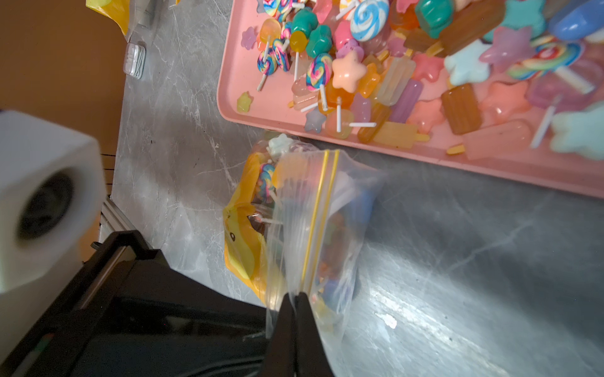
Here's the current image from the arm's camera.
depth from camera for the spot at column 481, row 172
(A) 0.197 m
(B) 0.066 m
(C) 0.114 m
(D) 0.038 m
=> (C)
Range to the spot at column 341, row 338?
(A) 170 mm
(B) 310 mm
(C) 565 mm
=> (A)
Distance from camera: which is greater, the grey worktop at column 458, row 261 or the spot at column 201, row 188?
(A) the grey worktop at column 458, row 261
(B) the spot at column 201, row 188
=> (B)
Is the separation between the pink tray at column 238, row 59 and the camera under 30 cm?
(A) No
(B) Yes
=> (B)
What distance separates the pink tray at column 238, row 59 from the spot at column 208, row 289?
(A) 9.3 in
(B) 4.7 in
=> (A)
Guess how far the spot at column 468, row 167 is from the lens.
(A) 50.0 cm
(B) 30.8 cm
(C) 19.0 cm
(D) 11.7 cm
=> (D)
